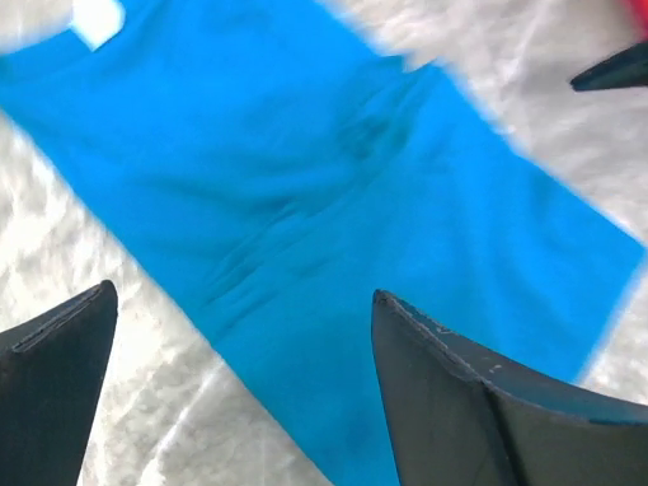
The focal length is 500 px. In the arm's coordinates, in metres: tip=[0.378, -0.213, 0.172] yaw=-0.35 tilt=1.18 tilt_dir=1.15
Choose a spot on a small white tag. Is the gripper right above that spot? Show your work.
Small white tag: at (99, 14)
Spot straight below the gripper: (211, 343)
Error right in the image ≈ -0.087 m
Error up in the image ≈ 0.223 m
Image right, in the arm's axes = (cos(yaw), sin(yaw)) = (cos(-0.35), sin(-0.35)) = (0.939, -0.343)
Image up, in the arm's axes = (-sin(yaw), cos(yaw)) = (0.343, 0.939)
Move = error right * image right + error up * image up = -0.087 * (0.939, -0.343) + 0.223 * (0.343, 0.939) = (-0.005, 0.239) m
Target = tip + move = (0.378, -0.213) + (-0.005, 0.239) = (0.373, 0.026) m
Length of the move = sqrt((-0.005)^2 + 0.239^2) = 0.239 m
Lined up (within 0.02 m)? 0.239 >= 0.02, so no
